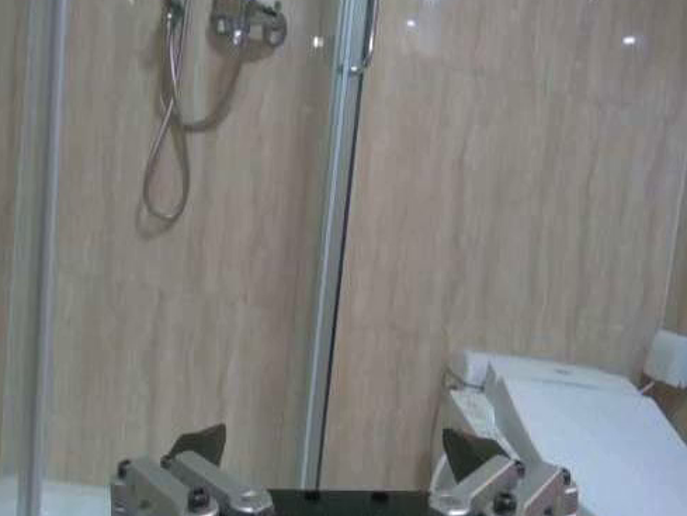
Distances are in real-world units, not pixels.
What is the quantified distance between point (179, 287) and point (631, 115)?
143.5 centimetres

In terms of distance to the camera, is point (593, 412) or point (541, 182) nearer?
point (593, 412)

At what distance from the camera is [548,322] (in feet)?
4.848

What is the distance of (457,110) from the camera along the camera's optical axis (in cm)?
142.1

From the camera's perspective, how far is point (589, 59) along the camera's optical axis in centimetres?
148.6

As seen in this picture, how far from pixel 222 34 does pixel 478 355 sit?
97.3 centimetres

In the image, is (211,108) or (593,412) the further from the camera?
(211,108)

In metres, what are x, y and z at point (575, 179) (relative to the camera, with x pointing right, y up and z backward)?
(0.716, 0.182, -1.486)

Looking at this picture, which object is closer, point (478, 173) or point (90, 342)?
point (90, 342)

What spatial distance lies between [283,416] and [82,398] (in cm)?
56.8

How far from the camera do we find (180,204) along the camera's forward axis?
1282 mm

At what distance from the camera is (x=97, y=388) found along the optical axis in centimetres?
124.5

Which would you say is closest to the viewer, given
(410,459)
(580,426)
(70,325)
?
(580,426)

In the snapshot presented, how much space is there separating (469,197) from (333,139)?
62.2 centimetres

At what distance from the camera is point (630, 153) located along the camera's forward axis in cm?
151.3

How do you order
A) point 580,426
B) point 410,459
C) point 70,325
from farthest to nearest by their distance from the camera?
point 410,459 > point 70,325 > point 580,426

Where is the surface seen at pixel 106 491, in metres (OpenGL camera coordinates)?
(-0.673, -0.495, -1.243)

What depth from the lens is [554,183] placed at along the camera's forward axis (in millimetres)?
1475

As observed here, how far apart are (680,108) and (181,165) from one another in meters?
1.537

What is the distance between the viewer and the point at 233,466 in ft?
4.295

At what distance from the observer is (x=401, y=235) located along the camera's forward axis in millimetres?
1397

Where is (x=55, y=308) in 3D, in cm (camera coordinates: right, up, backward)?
(-79.7, -10.4, -122.0)

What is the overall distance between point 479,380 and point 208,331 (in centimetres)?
75.2
